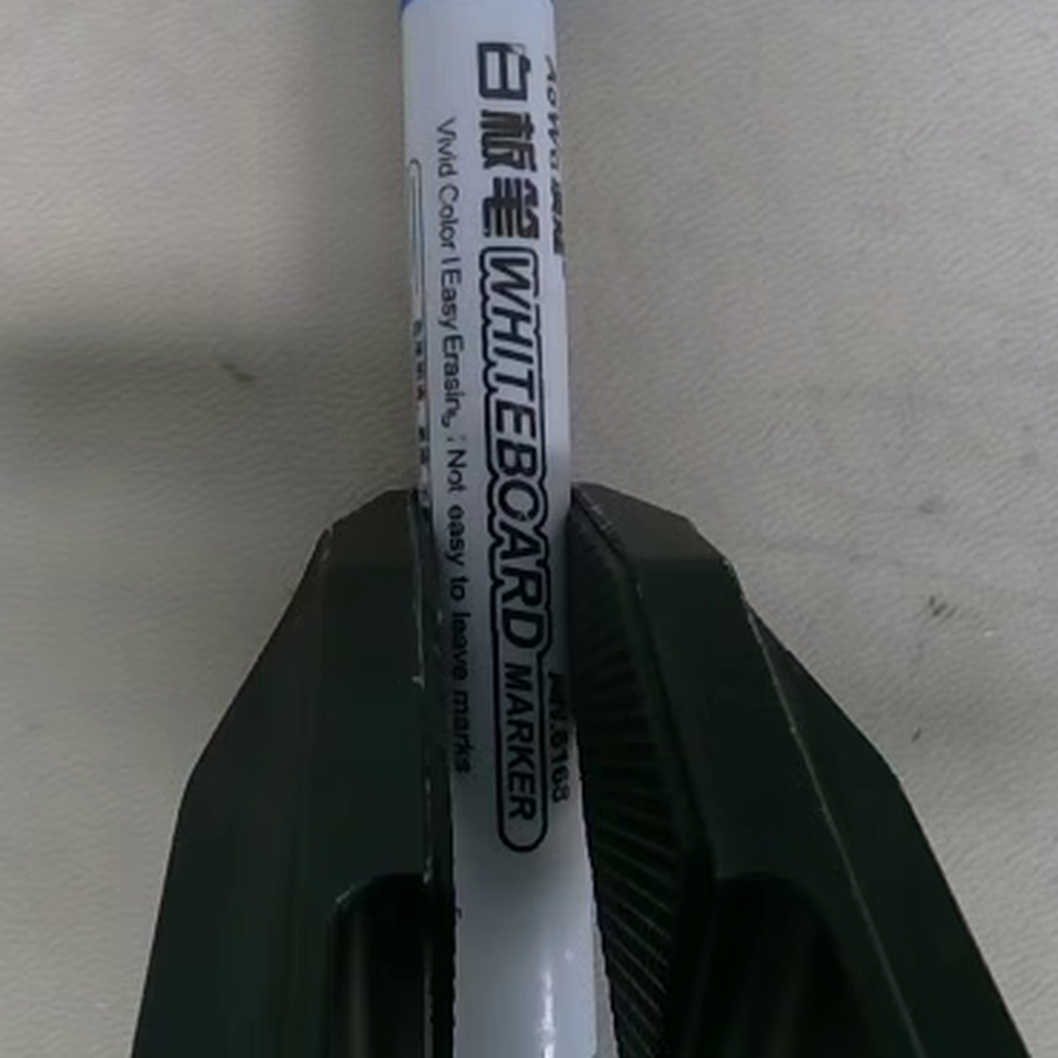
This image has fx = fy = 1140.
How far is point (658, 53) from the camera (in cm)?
11.0
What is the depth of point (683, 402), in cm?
10.9
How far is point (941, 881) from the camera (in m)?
0.061
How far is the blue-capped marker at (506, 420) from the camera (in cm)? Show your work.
Physical size ≈ 1.2 cm
Endpoints: (416, 425), (567, 418)
Apparent size = √((567 - 416)² + (425 - 418)²) = 151 px
Distance from the camera = focal length · physical size / apparent size = 1140 · 1.2 / 151 = 9.1 cm
